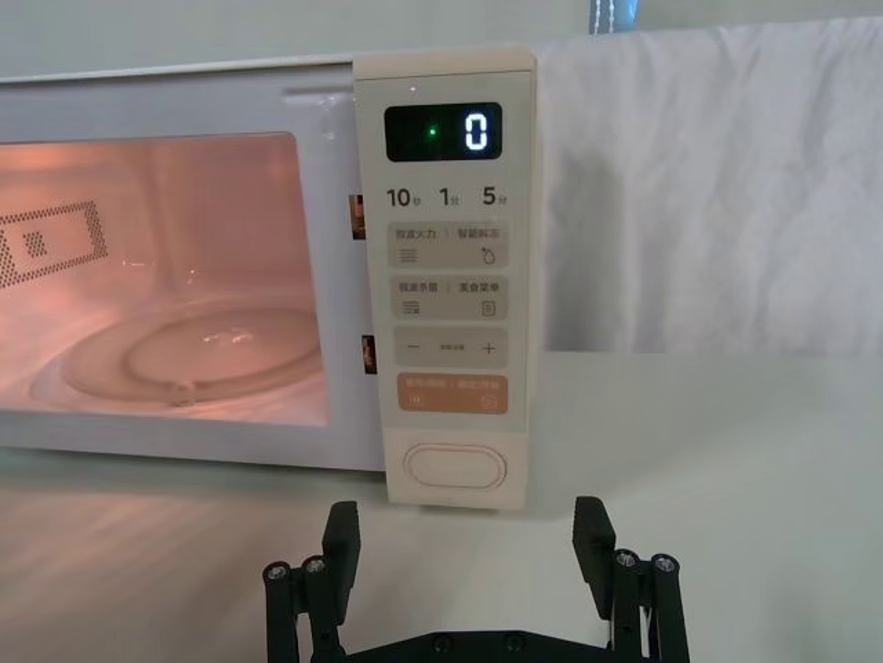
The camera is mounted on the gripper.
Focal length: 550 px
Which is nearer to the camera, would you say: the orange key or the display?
The display.
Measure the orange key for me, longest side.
59 mm.
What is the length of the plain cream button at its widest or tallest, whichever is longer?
58 mm.
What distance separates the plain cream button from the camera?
308 mm.
